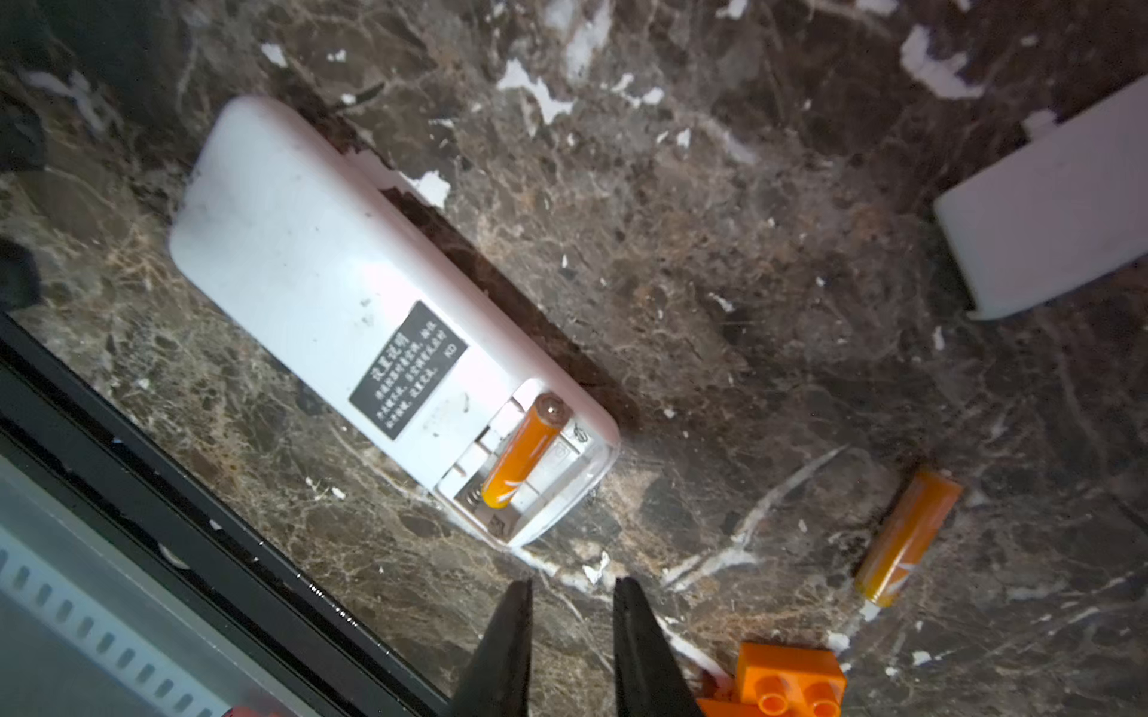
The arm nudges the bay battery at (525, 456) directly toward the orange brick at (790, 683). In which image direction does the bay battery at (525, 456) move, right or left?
right
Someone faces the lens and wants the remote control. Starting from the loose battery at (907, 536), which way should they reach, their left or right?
right
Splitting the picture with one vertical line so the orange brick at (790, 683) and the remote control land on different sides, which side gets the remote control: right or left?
left
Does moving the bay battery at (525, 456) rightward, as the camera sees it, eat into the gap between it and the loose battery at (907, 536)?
yes
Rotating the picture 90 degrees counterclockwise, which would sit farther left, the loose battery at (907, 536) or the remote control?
the remote control
